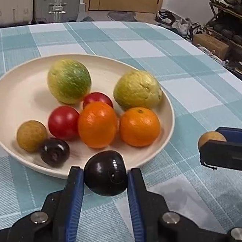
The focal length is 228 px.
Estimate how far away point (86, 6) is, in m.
2.084
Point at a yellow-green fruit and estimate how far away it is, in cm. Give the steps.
Pixel: (137, 89)
Opposite edges: (113, 90), (160, 89)
Size in the image = √((160 − 113)² + (90 − 89)²) = 47 px
True size ≈ 5.1 cm
Depth = focal length × true size ÷ size in the image = 228 × 5.1 ÷ 47 = 24.7 cm
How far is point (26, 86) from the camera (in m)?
0.265
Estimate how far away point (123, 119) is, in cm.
21.2
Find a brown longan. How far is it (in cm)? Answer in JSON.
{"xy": [32, 136], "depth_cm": 18.5}
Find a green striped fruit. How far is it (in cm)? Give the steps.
Pixel: (69, 81)
Opposite edges: (52, 64), (84, 96)
Size in the image = √((84 − 52)² + (96 − 64)²) = 45 px
True size ≈ 4.9 cm
Depth = focal length × true size ÷ size in the image = 228 × 4.9 ÷ 45 = 24.8 cm
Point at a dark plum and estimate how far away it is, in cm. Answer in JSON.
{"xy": [105, 178], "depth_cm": 11.7}
